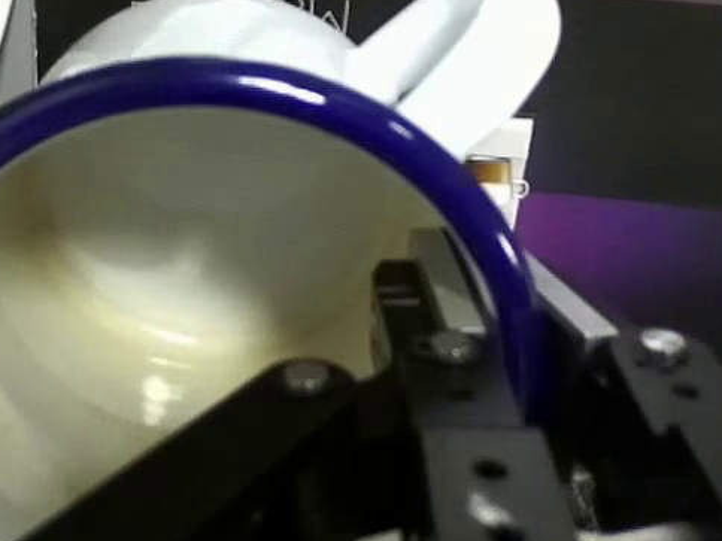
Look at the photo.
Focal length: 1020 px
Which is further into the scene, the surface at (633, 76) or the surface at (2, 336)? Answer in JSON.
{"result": "surface at (633, 76)"}
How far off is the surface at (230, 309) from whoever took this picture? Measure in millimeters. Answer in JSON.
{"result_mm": 208}
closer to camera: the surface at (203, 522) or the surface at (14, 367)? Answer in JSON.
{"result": "surface at (203, 522)"}
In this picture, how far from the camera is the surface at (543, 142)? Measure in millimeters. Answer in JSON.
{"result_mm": 276}
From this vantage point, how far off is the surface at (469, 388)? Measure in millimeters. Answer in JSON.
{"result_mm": 118}
